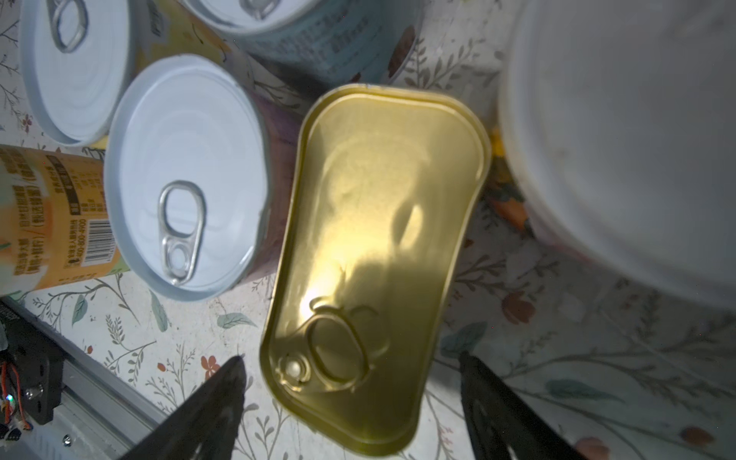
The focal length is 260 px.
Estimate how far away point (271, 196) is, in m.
0.075
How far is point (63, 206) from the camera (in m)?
0.131
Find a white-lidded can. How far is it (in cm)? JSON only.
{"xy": [88, 43], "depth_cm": 10.0}
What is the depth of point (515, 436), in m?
0.063
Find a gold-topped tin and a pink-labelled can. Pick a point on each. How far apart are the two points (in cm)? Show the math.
Gold-topped tin: pixel (395, 158), depth ≈ 7.3 cm
Pink-labelled can: pixel (200, 158), depth ≈ 8.3 cm
Difference in the image plane ≈ 6.1 cm
Depth difference = 8.3 - 7.3 = 1.0 cm
Straight-line distance = √(difference in the image plane² + depth difference²) = √(6.1² + 1.0²) = 6.2 cm
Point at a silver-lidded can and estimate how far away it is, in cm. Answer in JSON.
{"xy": [326, 43], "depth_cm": 8.1}
